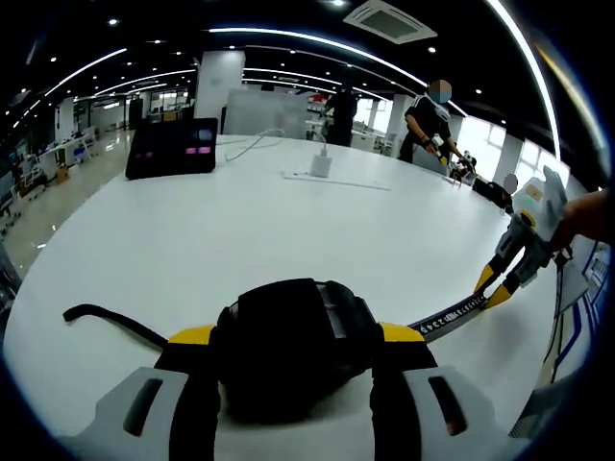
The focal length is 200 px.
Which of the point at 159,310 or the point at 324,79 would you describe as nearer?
the point at 159,310

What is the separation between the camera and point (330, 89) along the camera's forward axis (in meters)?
5.02

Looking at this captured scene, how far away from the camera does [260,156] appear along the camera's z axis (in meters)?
0.59

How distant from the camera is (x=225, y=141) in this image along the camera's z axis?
0.72 m

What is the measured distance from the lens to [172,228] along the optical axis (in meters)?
0.23

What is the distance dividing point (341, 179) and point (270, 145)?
390 millimetres

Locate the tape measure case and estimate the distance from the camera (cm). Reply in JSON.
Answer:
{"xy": [293, 361], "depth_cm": 6.6}

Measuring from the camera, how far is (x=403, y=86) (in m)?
3.96

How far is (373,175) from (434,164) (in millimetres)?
1005

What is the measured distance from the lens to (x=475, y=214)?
0.59 m

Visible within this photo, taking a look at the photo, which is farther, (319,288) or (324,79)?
(324,79)

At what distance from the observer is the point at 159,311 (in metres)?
0.14

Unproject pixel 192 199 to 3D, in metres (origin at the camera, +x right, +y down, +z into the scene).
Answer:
(-0.184, -0.058, 0.305)

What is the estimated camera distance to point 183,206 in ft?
0.92

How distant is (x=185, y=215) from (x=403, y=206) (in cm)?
45.1

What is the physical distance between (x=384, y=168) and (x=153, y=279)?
0.86m

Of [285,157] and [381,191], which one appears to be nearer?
[381,191]

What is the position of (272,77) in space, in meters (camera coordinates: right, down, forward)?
(-0.886, -4.729, 4.750)
